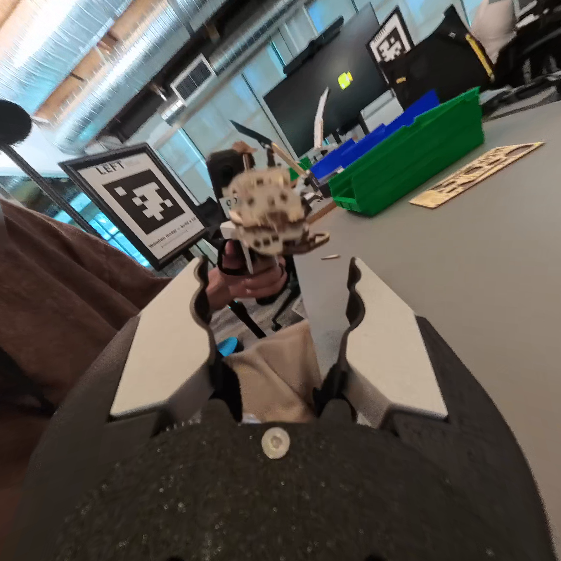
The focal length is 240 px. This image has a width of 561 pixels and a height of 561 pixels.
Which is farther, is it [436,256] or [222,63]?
[222,63]

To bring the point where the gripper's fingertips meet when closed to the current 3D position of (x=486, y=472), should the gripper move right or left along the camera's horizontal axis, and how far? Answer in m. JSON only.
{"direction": "right", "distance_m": 0.043}

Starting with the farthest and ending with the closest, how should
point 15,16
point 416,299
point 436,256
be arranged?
1. point 15,16
2. point 436,256
3. point 416,299

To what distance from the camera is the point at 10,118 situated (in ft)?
4.132

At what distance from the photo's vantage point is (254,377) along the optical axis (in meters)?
0.333

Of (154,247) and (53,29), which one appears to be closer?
(154,247)

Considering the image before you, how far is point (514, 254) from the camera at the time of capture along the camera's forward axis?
0.759 ft

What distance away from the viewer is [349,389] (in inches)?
2.81

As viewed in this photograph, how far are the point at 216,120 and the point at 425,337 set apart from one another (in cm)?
591.4

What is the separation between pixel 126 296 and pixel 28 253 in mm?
129

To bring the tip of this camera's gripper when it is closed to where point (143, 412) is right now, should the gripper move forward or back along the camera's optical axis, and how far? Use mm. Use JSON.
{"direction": "back", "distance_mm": 93}

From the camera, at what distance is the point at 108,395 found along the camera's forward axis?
6.2cm

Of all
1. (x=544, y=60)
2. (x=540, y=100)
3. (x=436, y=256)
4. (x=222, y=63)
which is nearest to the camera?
(x=436, y=256)

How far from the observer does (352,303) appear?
103 millimetres

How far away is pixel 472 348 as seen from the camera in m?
0.186

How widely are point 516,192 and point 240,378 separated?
1.459ft

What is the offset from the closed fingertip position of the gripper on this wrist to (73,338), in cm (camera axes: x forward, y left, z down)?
(12.7, 24.4, 8.4)

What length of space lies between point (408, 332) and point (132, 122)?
5.904 meters

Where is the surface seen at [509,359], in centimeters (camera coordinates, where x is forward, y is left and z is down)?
(16.5, -16.1, 5.5)

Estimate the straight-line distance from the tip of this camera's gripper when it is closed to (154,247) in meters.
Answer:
0.597

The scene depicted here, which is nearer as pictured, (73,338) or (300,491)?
(300,491)

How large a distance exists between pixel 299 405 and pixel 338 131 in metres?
4.228

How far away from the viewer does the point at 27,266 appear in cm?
28.1

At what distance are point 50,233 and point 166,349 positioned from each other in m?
0.403

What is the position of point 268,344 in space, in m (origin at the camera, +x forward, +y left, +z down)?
(0.373, 0.019, 0.101)

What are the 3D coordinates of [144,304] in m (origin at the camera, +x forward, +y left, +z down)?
(0.409, 0.236, 0.041)

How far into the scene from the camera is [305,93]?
3395mm
